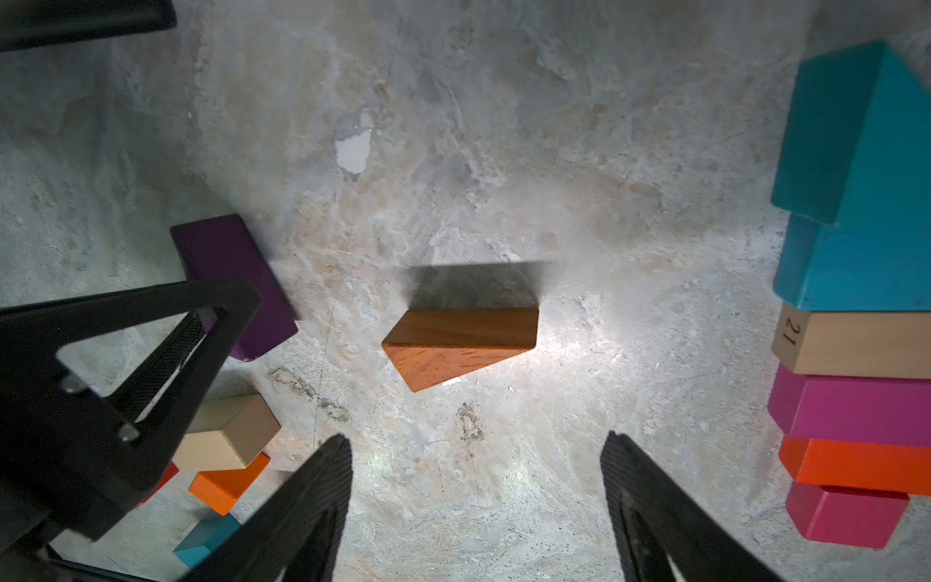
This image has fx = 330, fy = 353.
What move in the plane normal to the approach direction makes the tool tip face the red block at <845, 516> head-on? In centimetres, please.

right by 15.4 and down by 5.2

The red block at <845, 516>: how far in front of the fingers, along the direction the hand points? In centimetres, please. Number only.

2.0

